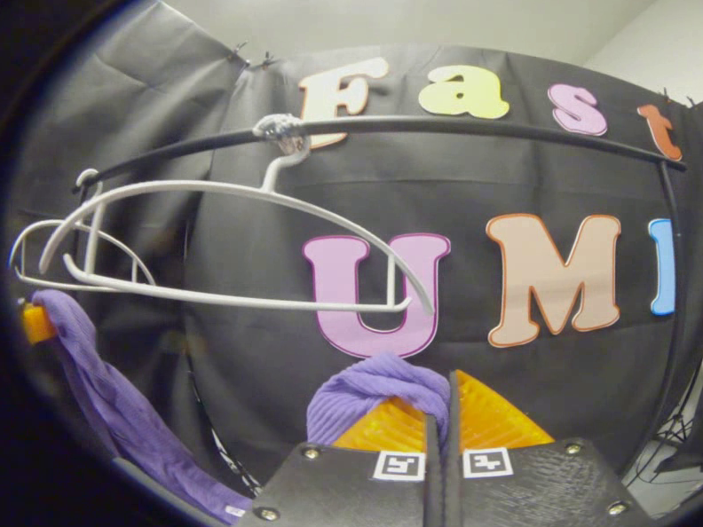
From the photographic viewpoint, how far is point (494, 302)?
0.497 meters

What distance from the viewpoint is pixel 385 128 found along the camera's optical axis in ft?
0.770

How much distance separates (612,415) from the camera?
39.2 centimetres

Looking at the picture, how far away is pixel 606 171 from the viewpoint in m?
0.461

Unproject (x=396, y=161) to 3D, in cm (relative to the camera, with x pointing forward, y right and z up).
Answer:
(58.5, 8.8, 25.6)

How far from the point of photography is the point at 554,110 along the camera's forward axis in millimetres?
537

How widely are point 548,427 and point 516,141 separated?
0.791 metres

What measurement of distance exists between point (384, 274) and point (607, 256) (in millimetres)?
504

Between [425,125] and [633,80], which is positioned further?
[633,80]

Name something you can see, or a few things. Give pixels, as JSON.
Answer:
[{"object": "garment", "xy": [370, 395]}]

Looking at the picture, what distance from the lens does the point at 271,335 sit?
61.6 cm

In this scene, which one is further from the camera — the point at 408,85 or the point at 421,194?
the point at 408,85

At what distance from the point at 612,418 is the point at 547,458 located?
78.5cm

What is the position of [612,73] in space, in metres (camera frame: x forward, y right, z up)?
(0.635, 1.183, 1.134)

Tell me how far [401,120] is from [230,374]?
726mm

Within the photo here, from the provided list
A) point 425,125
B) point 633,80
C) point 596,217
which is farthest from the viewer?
point 633,80

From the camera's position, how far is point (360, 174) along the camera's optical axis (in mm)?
601

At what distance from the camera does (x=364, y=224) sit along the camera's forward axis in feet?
1.913
